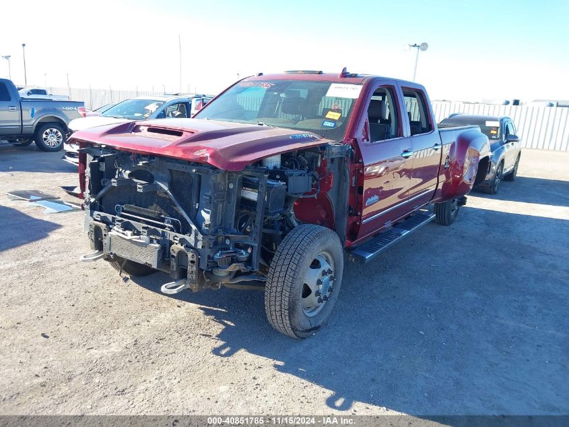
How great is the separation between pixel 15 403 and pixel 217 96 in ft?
12.4

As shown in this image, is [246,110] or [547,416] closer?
[547,416]

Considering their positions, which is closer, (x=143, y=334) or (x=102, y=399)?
(x=102, y=399)

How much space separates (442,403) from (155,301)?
263 cm

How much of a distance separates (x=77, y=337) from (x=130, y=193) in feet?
3.96

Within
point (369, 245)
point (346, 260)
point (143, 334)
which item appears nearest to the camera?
point (143, 334)

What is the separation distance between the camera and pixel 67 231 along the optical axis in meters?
6.29

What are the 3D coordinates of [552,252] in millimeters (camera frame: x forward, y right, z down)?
(6812, 3870, 564)

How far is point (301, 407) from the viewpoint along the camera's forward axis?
308 centimetres

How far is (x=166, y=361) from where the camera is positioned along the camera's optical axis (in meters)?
3.48

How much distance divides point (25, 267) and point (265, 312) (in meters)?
2.78

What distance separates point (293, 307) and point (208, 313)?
3.28 ft

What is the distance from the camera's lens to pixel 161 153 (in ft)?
10.9

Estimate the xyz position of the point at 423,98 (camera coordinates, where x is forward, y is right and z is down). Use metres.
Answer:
(6.23, 1.84, -1.52)

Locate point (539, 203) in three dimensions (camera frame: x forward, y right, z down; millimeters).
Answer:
(10508, 5669, -225)

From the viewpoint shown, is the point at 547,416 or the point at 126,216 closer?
the point at 547,416

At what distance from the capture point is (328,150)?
3.92 meters

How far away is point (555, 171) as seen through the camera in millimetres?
16484

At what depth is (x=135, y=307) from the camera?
427 cm

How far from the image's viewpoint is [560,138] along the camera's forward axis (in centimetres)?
2417

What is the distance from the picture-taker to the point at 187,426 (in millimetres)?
2826

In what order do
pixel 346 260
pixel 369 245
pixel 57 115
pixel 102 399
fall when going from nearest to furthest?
1. pixel 102 399
2. pixel 369 245
3. pixel 346 260
4. pixel 57 115

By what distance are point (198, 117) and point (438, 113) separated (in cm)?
2366
